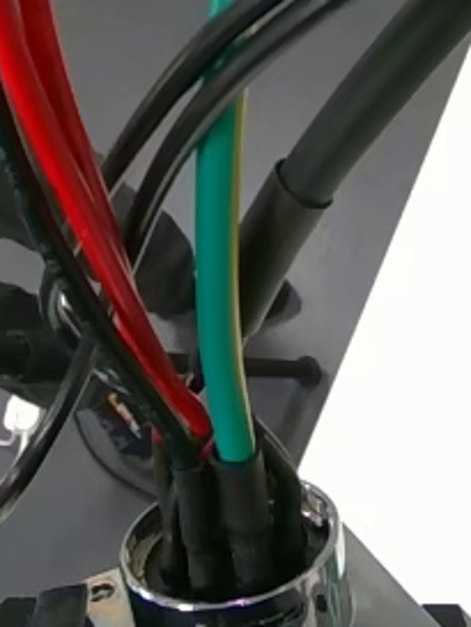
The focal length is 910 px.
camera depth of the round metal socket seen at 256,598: 10 centimeters
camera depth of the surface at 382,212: 153 centimeters
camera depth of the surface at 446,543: 46 centimeters
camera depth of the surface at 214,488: 11 centimeters
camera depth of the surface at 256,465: 11 centimeters
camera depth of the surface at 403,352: 52 centimeters
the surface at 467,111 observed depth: 59 centimeters
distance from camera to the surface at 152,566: 11 centimeters
